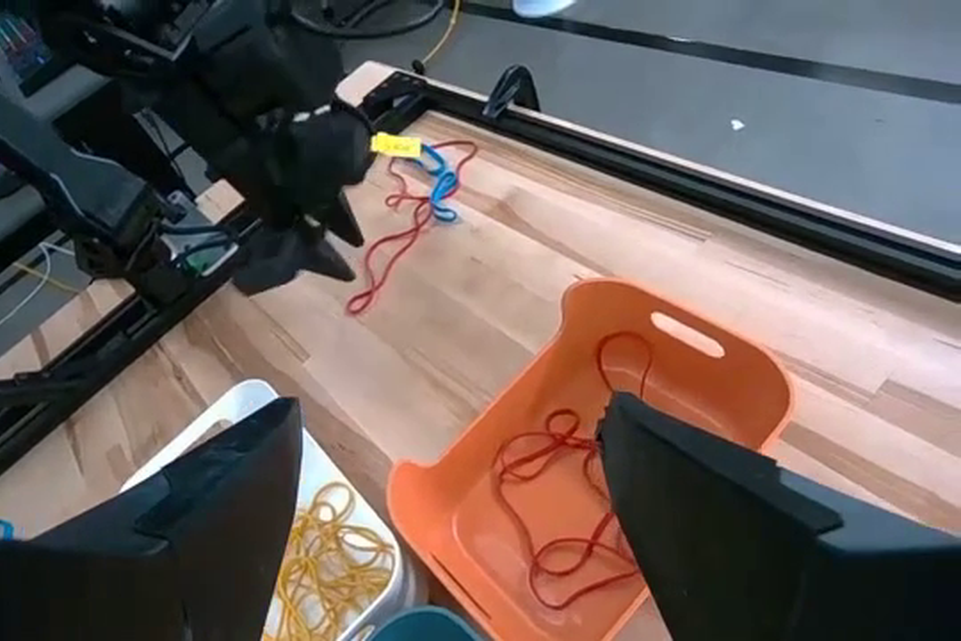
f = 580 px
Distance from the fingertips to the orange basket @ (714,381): 303 millimeters.
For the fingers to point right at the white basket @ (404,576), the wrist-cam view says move down.
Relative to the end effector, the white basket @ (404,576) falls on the left.
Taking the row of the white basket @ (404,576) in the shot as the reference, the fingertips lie above it.
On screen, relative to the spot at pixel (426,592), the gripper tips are higher.
